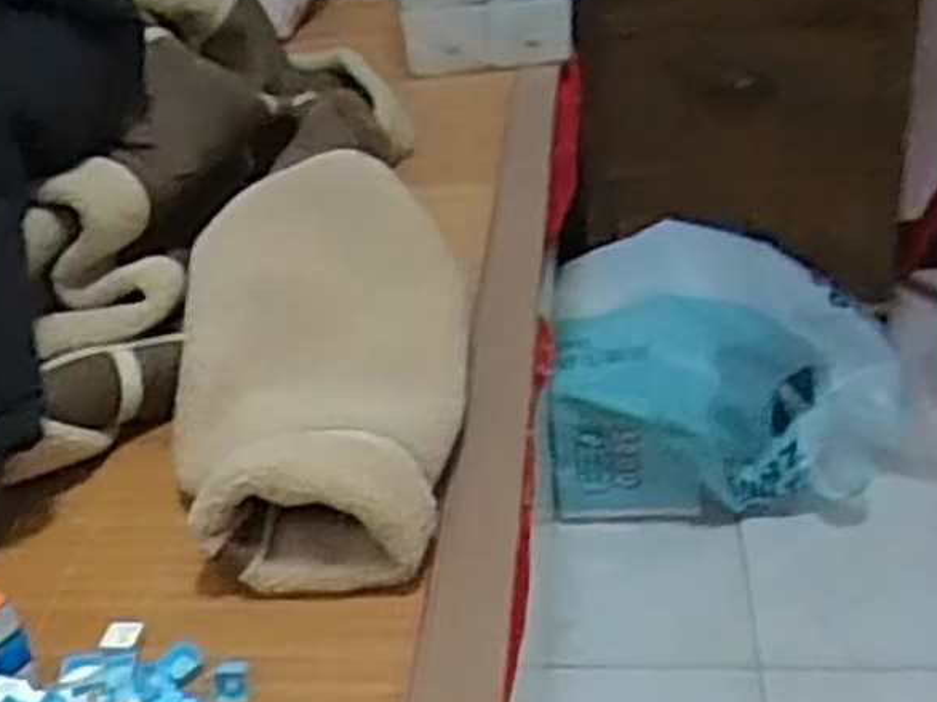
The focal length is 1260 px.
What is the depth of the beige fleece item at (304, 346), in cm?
81.4
